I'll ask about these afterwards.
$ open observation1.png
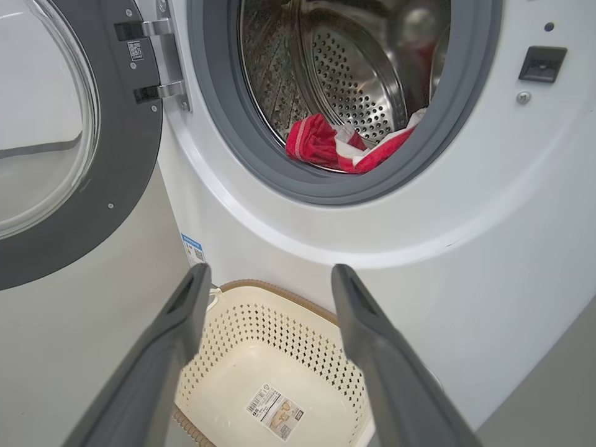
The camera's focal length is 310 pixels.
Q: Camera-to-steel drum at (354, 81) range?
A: 68.3 cm
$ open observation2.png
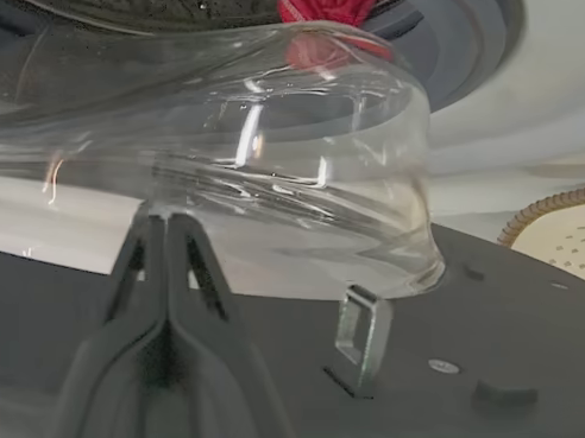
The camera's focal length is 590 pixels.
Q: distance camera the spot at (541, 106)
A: 36.2 cm
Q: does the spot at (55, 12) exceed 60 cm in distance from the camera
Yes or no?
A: No
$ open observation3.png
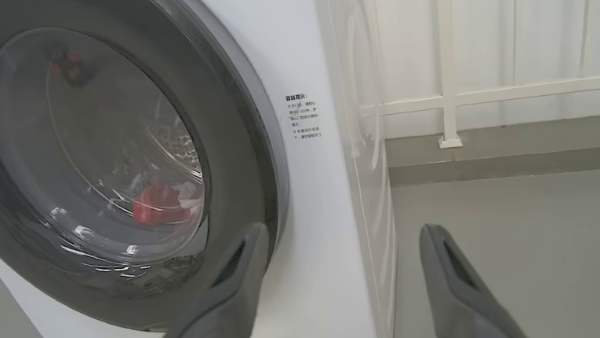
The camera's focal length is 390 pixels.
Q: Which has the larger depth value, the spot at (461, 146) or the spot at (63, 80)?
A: The spot at (461, 146)
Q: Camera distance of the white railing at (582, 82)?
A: 115.4 cm
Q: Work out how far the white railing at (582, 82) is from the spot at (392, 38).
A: 62.5 cm
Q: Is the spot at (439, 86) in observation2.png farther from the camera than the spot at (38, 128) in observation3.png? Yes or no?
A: No
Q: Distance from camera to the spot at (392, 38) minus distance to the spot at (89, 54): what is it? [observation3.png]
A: 86.0 cm
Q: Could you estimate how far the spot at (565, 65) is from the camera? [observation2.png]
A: 30.4 cm
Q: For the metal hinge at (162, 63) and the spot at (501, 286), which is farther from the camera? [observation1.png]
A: The metal hinge at (162, 63)
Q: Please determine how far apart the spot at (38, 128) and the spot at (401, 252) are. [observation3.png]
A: 77.2 cm
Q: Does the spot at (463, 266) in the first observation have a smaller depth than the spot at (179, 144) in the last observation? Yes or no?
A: Yes
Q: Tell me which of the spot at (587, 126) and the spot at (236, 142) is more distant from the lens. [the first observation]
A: The spot at (236, 142)
